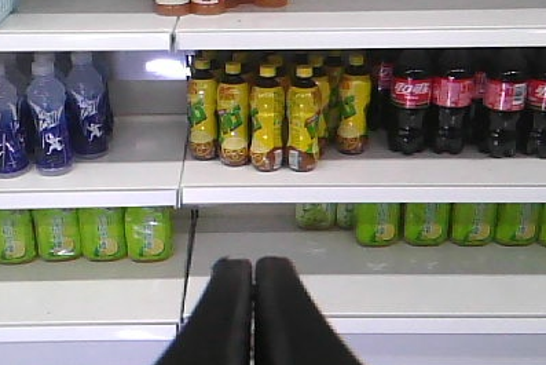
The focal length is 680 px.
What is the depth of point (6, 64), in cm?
128.5
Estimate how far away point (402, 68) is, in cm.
133.2
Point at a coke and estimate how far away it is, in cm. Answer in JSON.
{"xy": [411, 69], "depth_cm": 132.4}
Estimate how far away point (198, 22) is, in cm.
120.0
